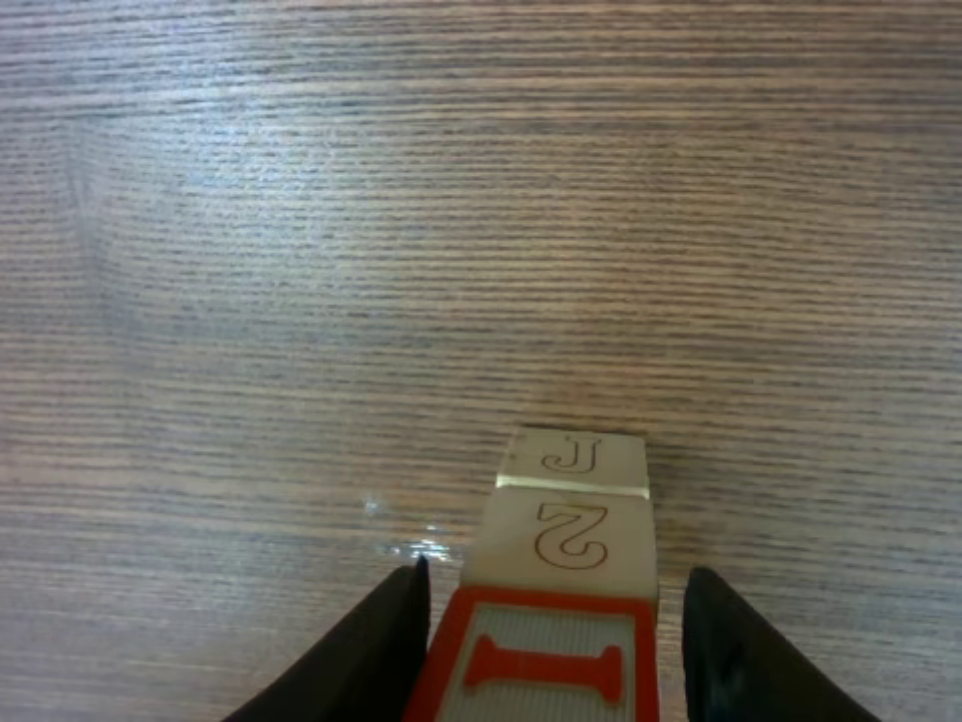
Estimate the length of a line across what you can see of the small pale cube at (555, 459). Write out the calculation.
Actual span ≈ 2.9 cm
Edges: (506, 455), (645, 467)
Apparent span = sqrt((645 - 506)^2 + (467 - 455)^2) = 140 px
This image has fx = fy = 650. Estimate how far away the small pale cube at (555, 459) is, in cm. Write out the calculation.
Depth = focal length * actual span / apparent span = 650 * 2.9 / 140 = 13.5 cm
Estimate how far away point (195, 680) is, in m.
0.186
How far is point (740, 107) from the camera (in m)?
0.134
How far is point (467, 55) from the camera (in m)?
0.136
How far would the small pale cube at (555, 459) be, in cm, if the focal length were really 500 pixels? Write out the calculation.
Depth = focal length * actual span / apparent span = 500 * 2.9 / 140 = 10.4 cm
